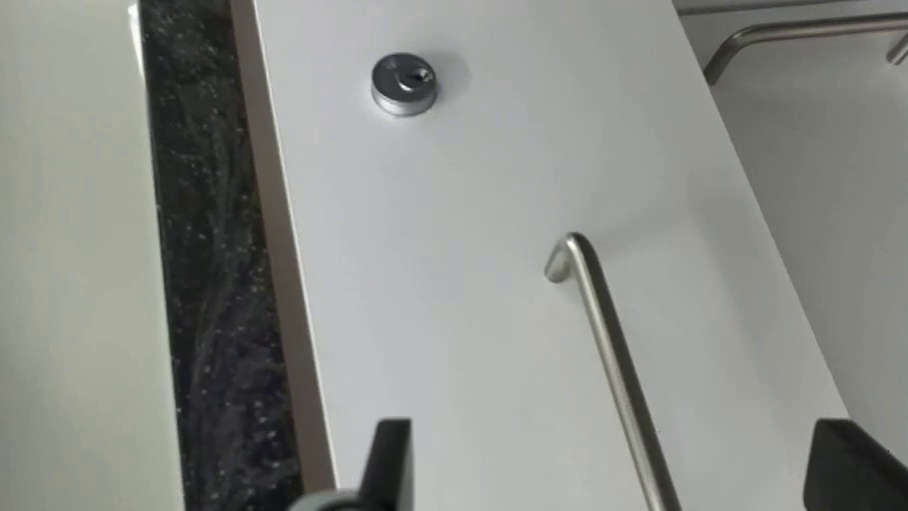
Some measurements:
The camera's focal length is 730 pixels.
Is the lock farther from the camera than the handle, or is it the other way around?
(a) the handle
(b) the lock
b
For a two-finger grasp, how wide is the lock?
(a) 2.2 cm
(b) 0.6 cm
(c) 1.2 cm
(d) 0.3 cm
a
